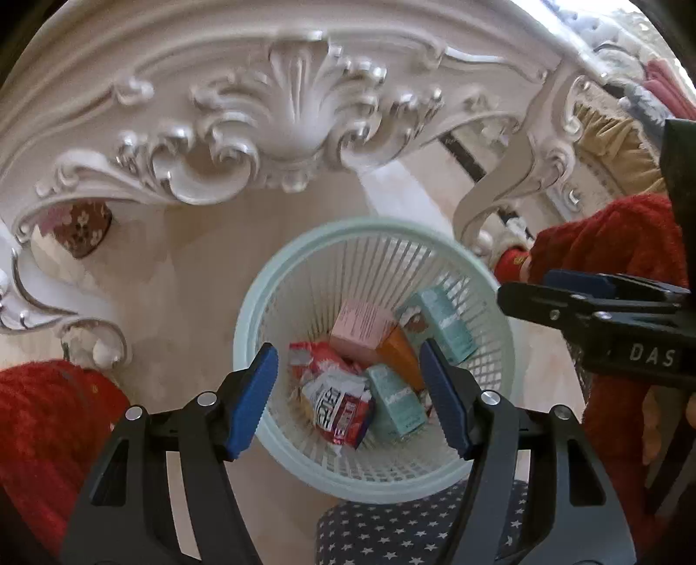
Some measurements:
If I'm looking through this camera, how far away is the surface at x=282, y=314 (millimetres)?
260 millimetres

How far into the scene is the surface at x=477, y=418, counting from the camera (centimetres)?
6.6 centimetres

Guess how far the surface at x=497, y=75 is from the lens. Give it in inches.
6.8 inches

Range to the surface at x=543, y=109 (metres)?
0.213 metres

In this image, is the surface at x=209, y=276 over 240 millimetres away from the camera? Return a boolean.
true

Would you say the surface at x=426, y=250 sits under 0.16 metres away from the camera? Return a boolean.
false

